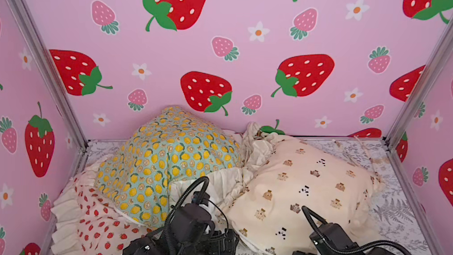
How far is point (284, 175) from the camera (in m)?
0.97
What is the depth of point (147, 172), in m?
0.86
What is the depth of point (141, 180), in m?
0.85
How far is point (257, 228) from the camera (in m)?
0.89
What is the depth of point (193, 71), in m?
1.06
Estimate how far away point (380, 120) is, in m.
1.21
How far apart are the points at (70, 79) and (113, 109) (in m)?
0.17
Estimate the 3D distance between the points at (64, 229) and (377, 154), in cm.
110.4
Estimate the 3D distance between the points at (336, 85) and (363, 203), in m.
0.41
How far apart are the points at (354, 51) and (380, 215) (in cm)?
52.4
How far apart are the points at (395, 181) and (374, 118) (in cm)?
24.6
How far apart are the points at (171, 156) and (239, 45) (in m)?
0.42
